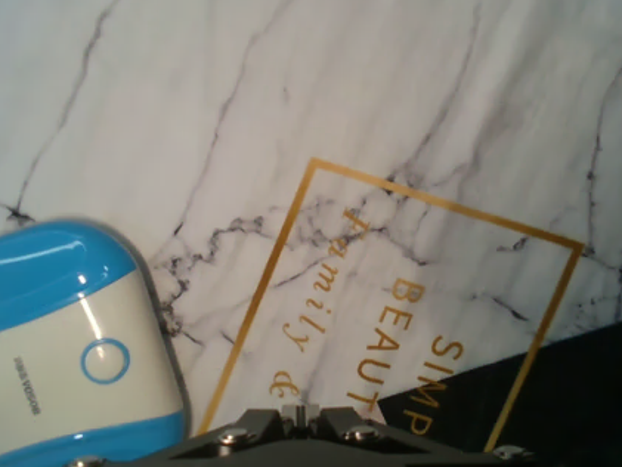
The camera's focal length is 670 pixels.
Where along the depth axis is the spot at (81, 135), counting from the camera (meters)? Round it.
approximately 0.40 meters
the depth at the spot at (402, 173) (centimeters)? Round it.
approximately 40 centimeters
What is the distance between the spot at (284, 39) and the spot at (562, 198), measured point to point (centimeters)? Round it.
approximately 19 centimeters
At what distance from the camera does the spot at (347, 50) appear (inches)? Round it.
approximately 16 inches
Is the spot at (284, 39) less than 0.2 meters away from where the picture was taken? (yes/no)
no
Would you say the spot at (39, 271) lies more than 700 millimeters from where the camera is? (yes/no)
no
